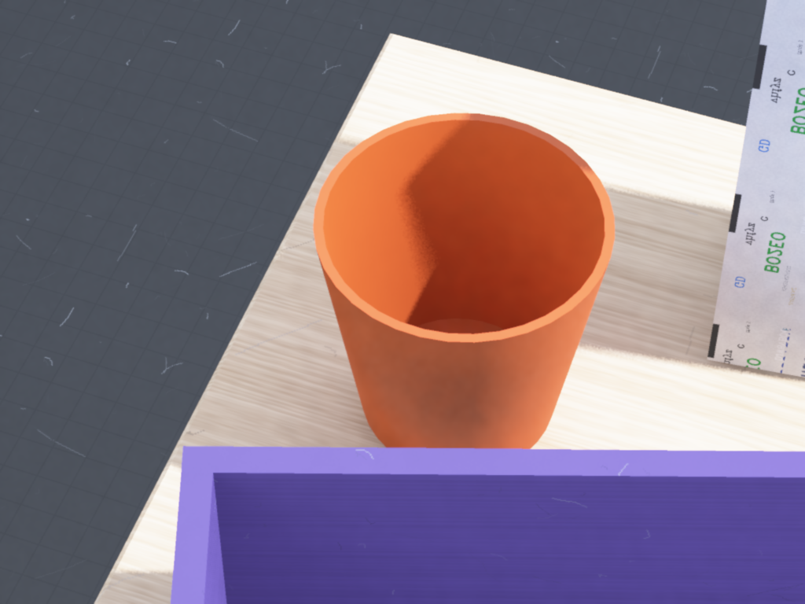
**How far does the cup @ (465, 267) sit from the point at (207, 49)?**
39.1 in

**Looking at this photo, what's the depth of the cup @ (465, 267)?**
30.9 in

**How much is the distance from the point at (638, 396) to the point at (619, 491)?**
4.2 in

